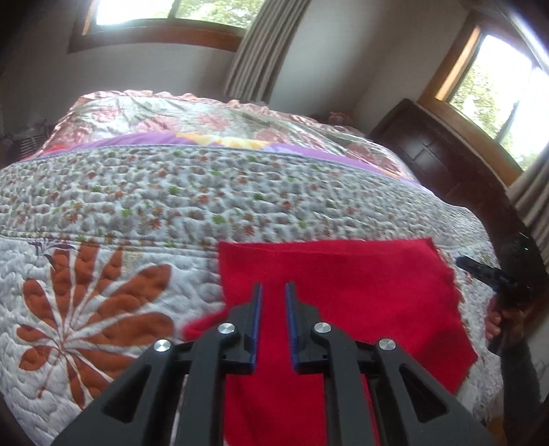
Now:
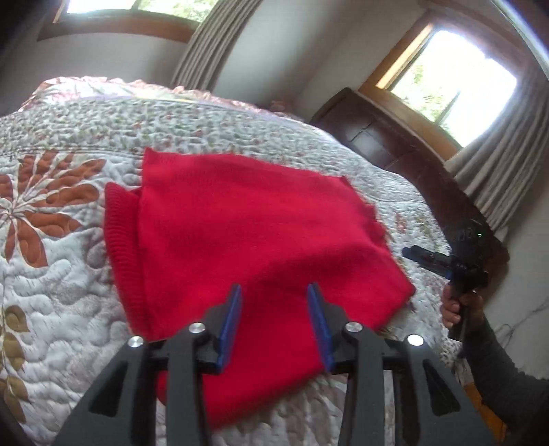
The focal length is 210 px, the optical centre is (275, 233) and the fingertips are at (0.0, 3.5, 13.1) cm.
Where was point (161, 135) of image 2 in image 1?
[237, 214]
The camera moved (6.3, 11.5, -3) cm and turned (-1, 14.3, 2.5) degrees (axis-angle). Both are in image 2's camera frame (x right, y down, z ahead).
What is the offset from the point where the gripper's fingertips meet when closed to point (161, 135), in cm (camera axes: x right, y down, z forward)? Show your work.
Match in image 1: (237, 214)
Lens distortion: too large to triangulate
Depth by eye ≈ 23.6 cm
Right of the camera ≈ -15.8 cm
Down from the camera ≈ -13.5 cm
From the fingertips = (right, down, depth) − fingertips = (-15.8, -13.5, 23.6) − (0.0, 3.5, 13.1) = (-15.8, -17.0, 10.5) cm
Between the fingers? no
